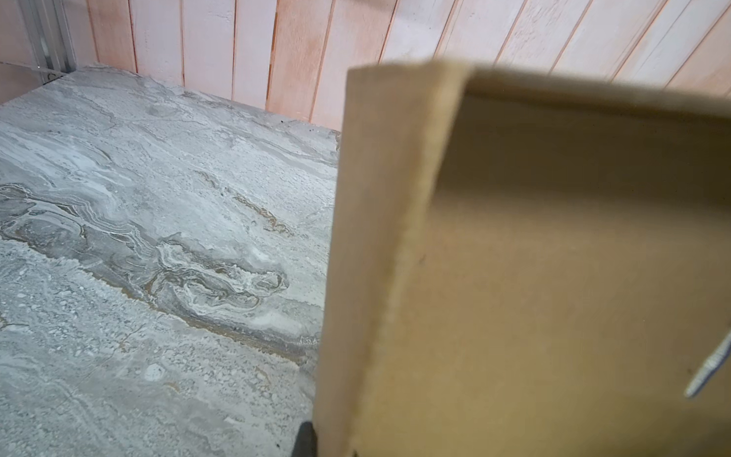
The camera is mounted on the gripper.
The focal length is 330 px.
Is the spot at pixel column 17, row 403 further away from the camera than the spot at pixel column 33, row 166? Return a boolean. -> False
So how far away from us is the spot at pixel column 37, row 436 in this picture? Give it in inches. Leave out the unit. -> 5.3
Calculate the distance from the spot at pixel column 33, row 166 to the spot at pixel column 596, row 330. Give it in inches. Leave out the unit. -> 15.6
